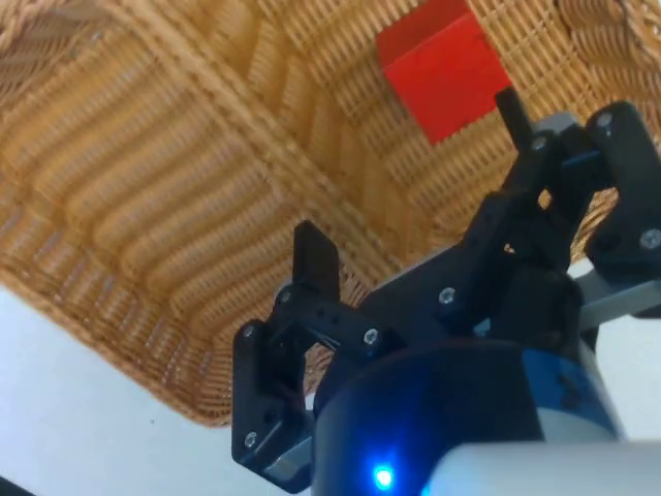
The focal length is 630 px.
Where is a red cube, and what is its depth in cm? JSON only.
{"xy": [441, 66], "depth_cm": 31.5}
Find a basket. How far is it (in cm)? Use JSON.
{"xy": [172, 131], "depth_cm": 39.1}
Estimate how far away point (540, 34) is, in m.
0.35
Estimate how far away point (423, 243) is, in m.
0.41
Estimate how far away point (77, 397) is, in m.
0.55
